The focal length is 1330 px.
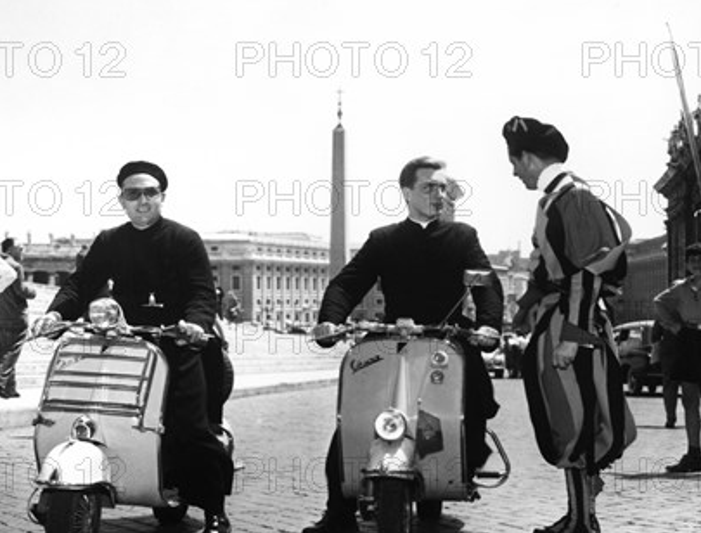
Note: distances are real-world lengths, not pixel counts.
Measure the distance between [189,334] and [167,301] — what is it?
47cm

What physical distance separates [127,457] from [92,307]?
0.70 m

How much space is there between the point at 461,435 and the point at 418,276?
98cm

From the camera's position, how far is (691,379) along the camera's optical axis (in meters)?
10.3

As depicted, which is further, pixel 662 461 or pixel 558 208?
pixel 662 461

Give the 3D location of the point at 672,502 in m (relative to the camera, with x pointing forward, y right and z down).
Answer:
(8.08, 1.98, 1.45)

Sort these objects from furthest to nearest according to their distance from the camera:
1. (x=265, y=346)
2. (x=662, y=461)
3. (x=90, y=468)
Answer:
(x=265, y=346)
(x=662, y=461)
(x=90, y=468)

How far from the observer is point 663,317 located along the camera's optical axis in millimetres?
10904

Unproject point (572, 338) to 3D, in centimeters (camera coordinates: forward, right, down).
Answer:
(607, 102, 33)

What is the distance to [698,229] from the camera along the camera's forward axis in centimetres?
4936

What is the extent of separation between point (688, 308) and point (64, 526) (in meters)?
6.44

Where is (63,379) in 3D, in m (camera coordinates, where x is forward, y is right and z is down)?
(6.09, -1.31, 0.52)

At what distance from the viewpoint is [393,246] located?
22.3 ft

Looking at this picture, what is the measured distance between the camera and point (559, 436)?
611cm

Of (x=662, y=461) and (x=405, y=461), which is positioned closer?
(x=405, y=461)

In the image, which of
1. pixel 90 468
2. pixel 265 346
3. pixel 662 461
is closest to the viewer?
pixel 90 468

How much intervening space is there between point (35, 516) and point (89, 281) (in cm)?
125

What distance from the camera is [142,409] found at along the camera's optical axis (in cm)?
600

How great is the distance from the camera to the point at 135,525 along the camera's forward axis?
7228mm

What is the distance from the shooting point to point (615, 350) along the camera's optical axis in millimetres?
6410

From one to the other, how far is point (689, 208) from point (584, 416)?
1868 inches

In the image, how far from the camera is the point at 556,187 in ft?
20.3
